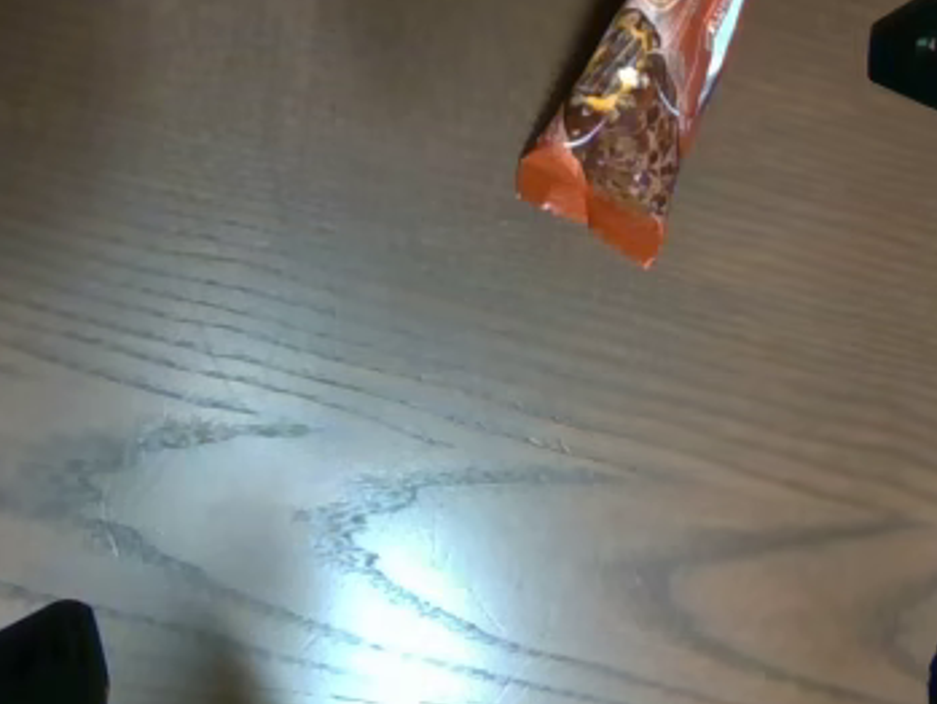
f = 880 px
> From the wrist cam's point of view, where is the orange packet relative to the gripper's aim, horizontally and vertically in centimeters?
2.5 cm right / 0.7 cm up.
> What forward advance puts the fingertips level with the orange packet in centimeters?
Roughly 17.8 cm.
